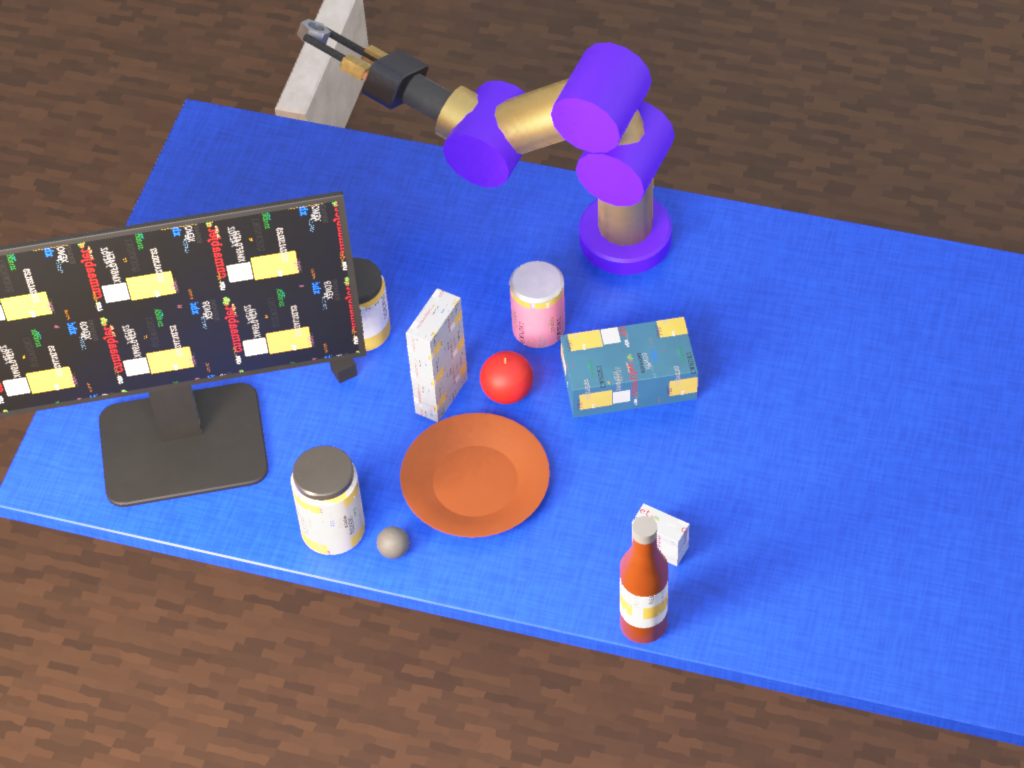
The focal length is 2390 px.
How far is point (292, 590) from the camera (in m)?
4.155
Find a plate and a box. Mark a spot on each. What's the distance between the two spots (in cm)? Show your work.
Plate: at (474, 475), depth ≈ 320.3 cm
Box: at (629, 367), depth ≈ 322.2 cm
Offset across the image ≈ 25.4 cm
Depth offset = 322.2 - 320.3 = 1.9 cm
Distance = √(offset across the image² + depth offset²) = √(25.4² + 1.9²) = 25.5 cm
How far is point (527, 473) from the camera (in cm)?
319.5
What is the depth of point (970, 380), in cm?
326.9
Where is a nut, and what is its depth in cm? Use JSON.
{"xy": [313, 30], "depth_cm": 335.7}
